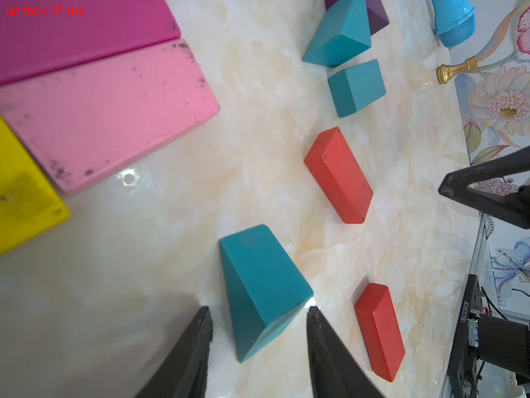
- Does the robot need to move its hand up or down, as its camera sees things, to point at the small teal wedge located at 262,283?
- That's a move up.
